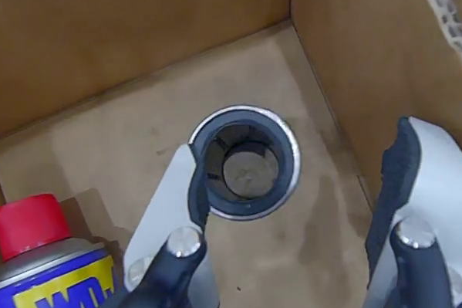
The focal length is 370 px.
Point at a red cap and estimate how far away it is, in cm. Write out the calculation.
Location: (29, 223)
Edge pixels: (20, 200), (37, 247)
Apparent size = √((37 - 20)² + (247 - 200)²) = 50 px
Actual size ≈ 2.6 cm
Distance from the camera = focal length · actual size / apparent size = 370 · 2.6 / 50 = 19.2 cm
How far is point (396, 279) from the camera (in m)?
0.078
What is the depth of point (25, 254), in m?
0.182
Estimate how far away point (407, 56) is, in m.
0.109
